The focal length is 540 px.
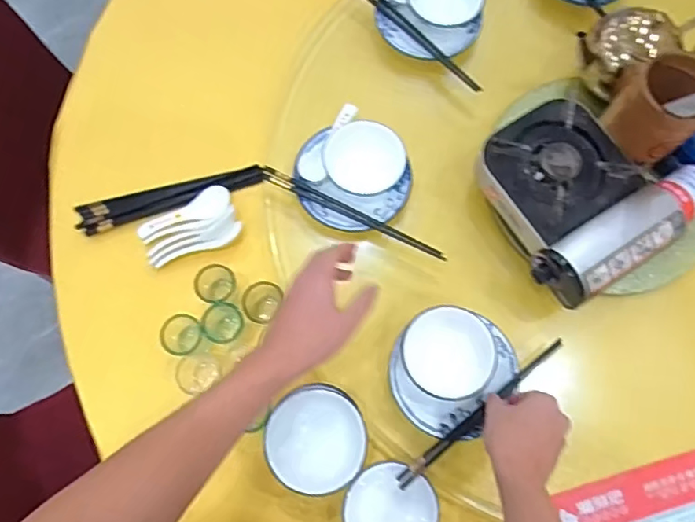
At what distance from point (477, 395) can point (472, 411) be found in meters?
0.02

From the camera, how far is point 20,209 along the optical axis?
1059mm

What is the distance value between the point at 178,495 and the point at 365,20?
30.14 inches

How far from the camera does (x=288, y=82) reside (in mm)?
841

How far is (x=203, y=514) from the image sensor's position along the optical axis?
2.137 ft

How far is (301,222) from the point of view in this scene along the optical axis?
78.4 cm

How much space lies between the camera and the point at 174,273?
75.5 centimetres

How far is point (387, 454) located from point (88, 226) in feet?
1.70

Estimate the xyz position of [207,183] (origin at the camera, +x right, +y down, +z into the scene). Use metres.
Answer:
(-0.202, -0.112, 0.786)

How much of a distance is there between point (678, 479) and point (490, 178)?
0.46 meters

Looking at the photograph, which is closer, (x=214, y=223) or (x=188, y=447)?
(x=188, y=447)

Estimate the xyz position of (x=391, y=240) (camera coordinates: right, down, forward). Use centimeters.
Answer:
(6.1, -2.9, 75.0)

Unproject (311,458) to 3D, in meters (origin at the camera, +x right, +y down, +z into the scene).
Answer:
(-0.041, 0.228, 0.625)

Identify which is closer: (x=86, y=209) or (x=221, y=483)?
(x=221, y=483)

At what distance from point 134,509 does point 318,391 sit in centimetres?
28.0

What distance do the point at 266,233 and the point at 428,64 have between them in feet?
1.24

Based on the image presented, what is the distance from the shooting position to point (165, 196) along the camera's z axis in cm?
78.9

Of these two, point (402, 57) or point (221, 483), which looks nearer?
point (221, 483)

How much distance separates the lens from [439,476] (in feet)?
2.31

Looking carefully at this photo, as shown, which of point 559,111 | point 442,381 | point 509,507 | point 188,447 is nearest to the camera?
point 188,447

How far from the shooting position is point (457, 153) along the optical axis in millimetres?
819

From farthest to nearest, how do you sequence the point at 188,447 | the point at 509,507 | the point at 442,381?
the point at 442,381 > the point at 509,507 > the point at 188,447

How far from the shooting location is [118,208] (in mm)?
785
